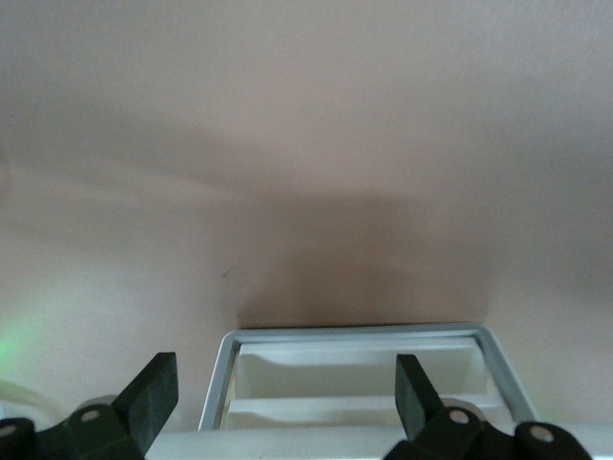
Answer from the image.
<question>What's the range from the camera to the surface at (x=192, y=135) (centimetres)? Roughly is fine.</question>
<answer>Approximately 29 cm</answer>
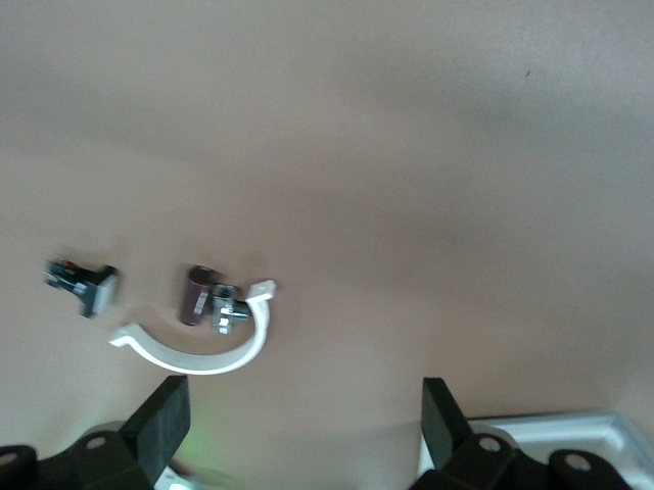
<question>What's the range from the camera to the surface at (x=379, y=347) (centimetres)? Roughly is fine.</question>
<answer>Approximately 49 cm</answer>
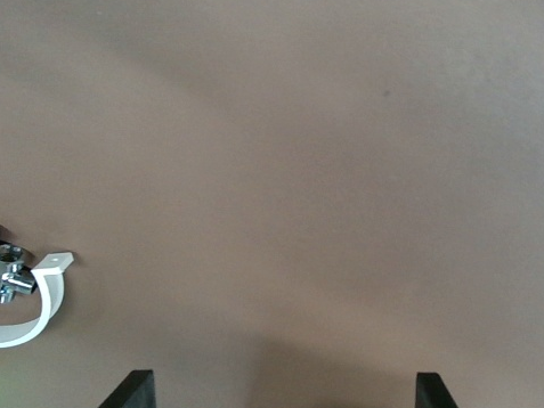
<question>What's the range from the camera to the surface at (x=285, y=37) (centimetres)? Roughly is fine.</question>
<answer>Approximately 31 cm</answer>
